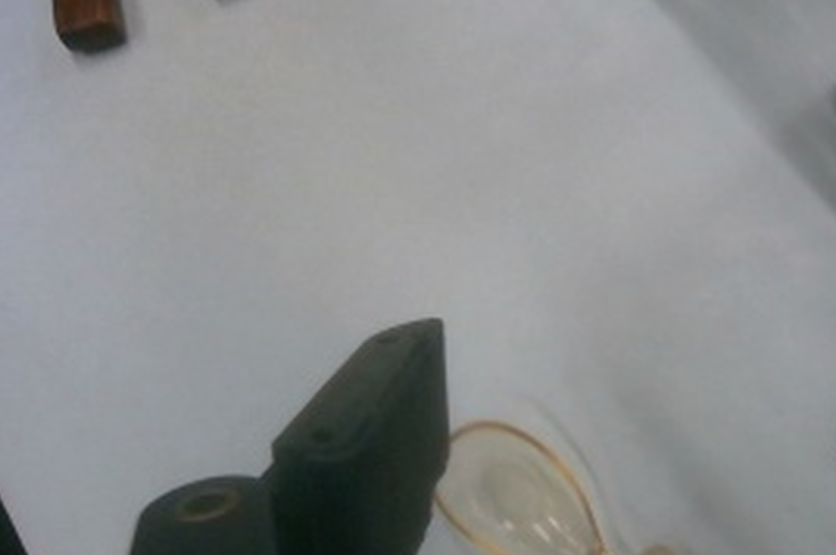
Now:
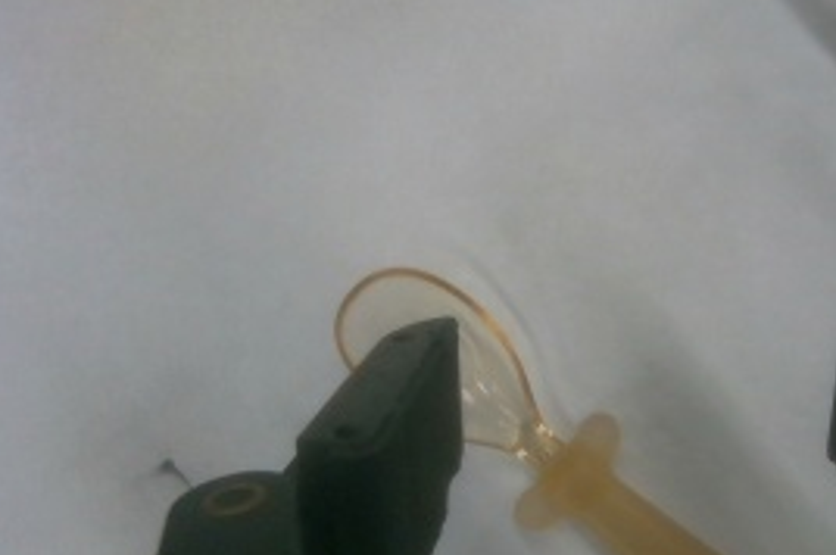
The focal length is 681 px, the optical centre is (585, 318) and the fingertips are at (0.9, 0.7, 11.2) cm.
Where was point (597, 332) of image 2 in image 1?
[652, 470]
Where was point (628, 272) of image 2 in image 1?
[678, 416]
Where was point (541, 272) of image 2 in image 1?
[602, 418]
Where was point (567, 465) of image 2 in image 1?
out of view
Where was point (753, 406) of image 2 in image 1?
[792, 535]
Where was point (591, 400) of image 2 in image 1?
[649, 534]
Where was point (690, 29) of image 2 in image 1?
[723, 200]
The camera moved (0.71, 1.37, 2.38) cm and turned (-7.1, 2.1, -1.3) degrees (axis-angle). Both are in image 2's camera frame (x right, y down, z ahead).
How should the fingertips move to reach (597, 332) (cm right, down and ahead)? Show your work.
In image 1: (652, 470)
Lens distortion: small
Without the rotation = (652, 470) rotated by (7.1, -2.1, 1.3) degrees = (623, 384)
Shift in y = 384 - 332 = 52 px
Pixels from centre = 384 - 318 = 66 px
Depth = (focal length * move down - pixels from centre * move ahead) / shift = (681 * 1.37 - 66 * 2.38) / 52 = (932.97 - 157.08) / 52 = 775.89 / 52 = 14.9 cm
Right of the camera = (x - centre x) * depth / focal length = (597 - 585) * 14.9 / 681 = 0.3 cm
Down from the camera = (y - centre y) * depth / focal length = (332 - 318) * 14.9 / 681 = 0.3 cm
Offset = (right, down, depth) - fingertips = (0.3, 0.3, 14.9) - (0.9, 0.7, 11.2) = (-0.6, -0.4, 3.7) cm
Would closing now pinch that exact spot? no
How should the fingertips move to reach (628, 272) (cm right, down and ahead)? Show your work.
In image 1: (678, 416)
Lens distortion: small
Without the rotation = (678, 416) rotated by (7.1, -2.1, 1.3) degrees = (651, 332)
Shift in y = 332 - 272 = 60 px
Pixels from centre = 332 - 318 = 14 px
Depth = (focal length * move down - pixels from centre * move ahead) / shift = (681 * 1.37 - 14 * 2.38) / 60 = (932.97 - 33.32) / 60 = 899.65 / 60 = 15.0 cm
Right of the camera = (x - centre x) * depth / focal length = (628 - 585) * 15.0 / 681 = 0.9 cm
Down from the camera = (y - centre y) * depth / focal length = (272 - 318) * 15.0 / 681 = -1.0 cm
Offset = (right, down, depth) - fingertips = (0.9, -1.0, 15.0) - (0.9, 0.7, 11.2) = (0.0, -1.7, 3.8) cm
Would closing now pinch that exact spot? no
